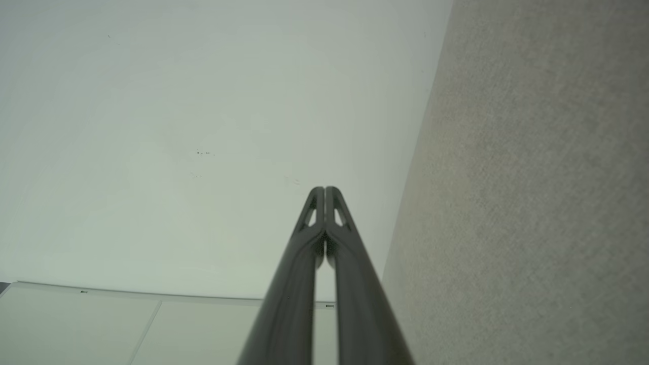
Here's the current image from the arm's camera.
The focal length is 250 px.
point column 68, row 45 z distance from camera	19 inches
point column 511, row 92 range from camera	7 inches
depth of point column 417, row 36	19 inches
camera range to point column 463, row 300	10 inches
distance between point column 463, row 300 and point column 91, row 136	34 inches
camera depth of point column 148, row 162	26 inches
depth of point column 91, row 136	24 inches
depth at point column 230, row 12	19 inches
